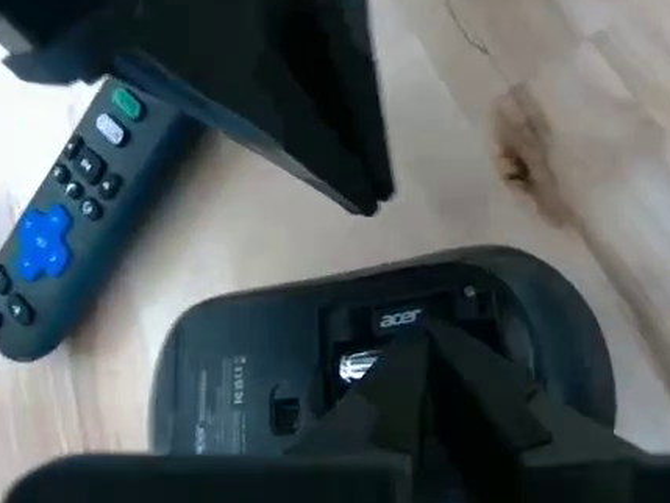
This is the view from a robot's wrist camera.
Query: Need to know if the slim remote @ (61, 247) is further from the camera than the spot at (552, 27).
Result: yep
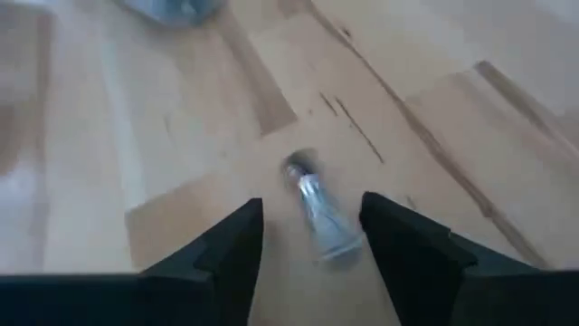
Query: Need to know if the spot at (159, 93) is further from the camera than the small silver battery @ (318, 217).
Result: yep
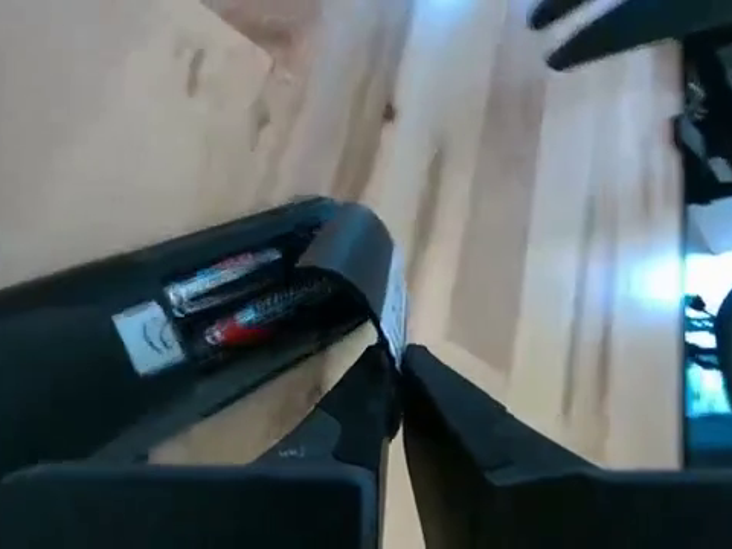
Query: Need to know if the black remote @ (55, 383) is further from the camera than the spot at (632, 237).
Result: nope
